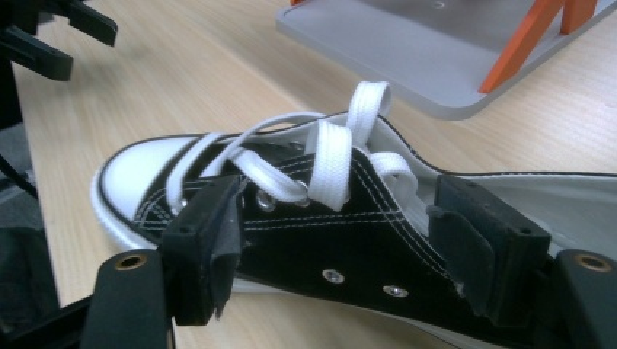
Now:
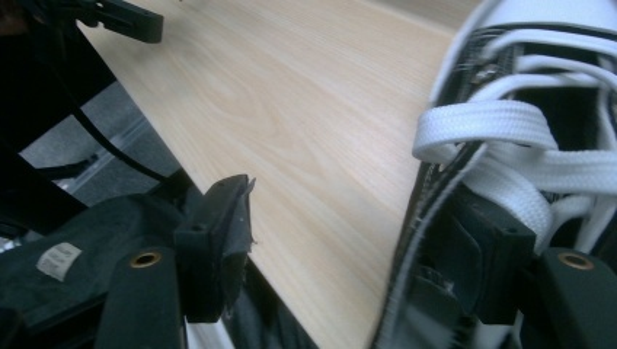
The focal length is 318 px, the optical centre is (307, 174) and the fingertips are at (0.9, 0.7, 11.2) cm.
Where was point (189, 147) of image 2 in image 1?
[59, 194]
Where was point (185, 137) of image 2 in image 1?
[60, 184]
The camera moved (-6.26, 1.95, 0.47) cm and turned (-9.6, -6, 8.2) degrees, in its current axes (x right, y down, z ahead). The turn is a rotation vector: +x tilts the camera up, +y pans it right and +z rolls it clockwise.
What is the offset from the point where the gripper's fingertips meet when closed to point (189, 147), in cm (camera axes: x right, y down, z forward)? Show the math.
In image 1: (59, 194)
Lens distortion: small
With the camera's turn undone = (59, 194) rotated by (9.6, 6, -8.2) degrees = (111, 172)
Disparity in x = 111 - 189 = -78 px
Pixels from centre = 111 - 307 = -196 px
Depth = (focal length * move right - pixels from centre * move ahead) / disparity = (318 * (-6.26) - (-196) * 0.47) / (-78) = (-1990.68 - (-92.12)) / (-78) = -1898.56 / (-78) = 24.3 cm
Right of the camera = (x - centre x) * depth / focal length = (189 - 307) * 24.3 / 318 = -9.0 cm
Down from the camera = (y - centre y) * depth / focal length = (147 - 174) * 24.3 / 318 = -2.1 cm
From the fingertips = (right, down, depth) - fingertips = (-9.0, -2.1, 24.3) - (0.9, 0.7, 11.2) = (-9.9, -2.8, 13.1) cm
Is that point where the fingertips would close? no
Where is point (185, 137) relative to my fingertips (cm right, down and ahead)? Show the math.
In image 1: (60, 184)
Lens distortion: small
With the camera's turn undone = (60, 184) rotated by (9.6, 6, -8.2) degrees = (109, 162)
Disparity in x = 109 - 185 = -76 px
Pixels from centre = 109 - 307 = -198 px
Depth = (focal length * move right - pixels from centre * move ahead) / disparity = (318 * (-6.26) - (-198) * 0.47) / (-76) = (-1990.68 - (-93.06)) / (-76) = -1897.62 / (-76) = 25.0 cm
Right of the camera = (x - centre x) * depth / focal length = (185 - 307) * 25.0 / 318 = -9.6 cm
Down from the camera = (y - centre y) * depth / focal length = (137 - 174) * 25.0 / 318 = -2.9 cm
From the fingertips = (right, down, depth) - fingertips = (-9.6, -2.9, 25.0) - (0.9, 0.7, 11.2) = (-10.5, -3.6, 13.8) cm
Is that point where the fingertips would close? no
